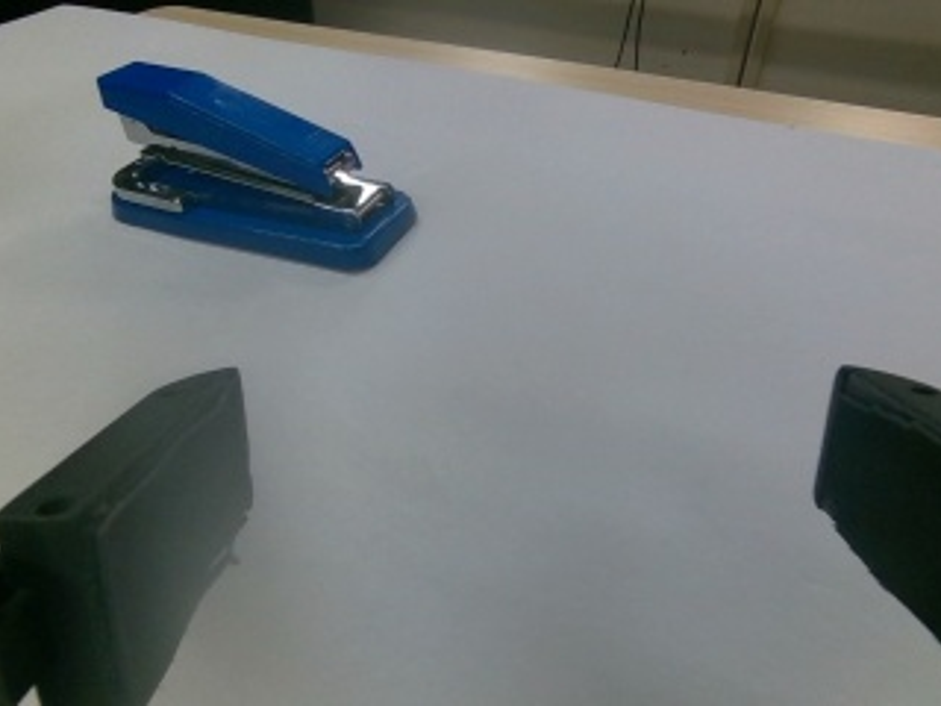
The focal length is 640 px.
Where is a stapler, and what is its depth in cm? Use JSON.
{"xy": [239, 180], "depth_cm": 25.7}
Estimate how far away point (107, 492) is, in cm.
6.2
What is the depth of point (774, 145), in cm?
31.7
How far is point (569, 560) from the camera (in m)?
0.16
